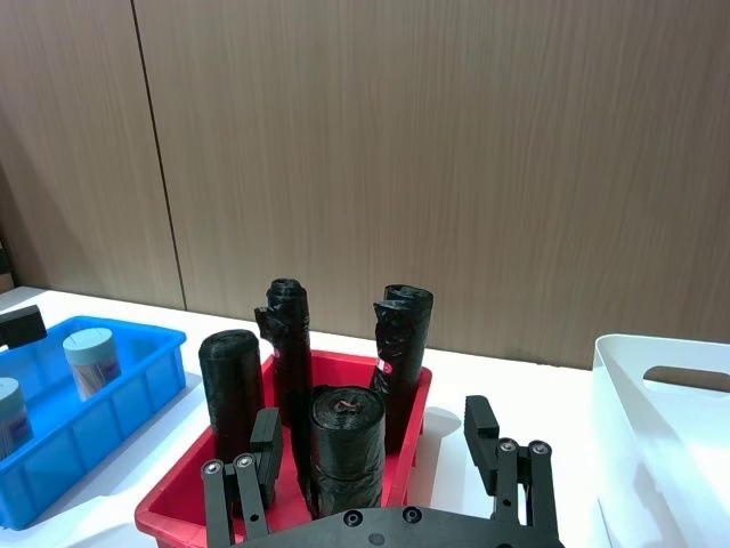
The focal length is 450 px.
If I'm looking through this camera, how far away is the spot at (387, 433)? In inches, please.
17.6 in.

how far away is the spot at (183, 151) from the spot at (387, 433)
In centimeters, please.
50.1 cm.

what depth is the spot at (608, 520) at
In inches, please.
14.1 in.

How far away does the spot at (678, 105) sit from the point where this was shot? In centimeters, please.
47.3 cm.

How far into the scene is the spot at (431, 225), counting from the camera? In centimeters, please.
59.5 cm.

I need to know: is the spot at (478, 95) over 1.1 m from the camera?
No.

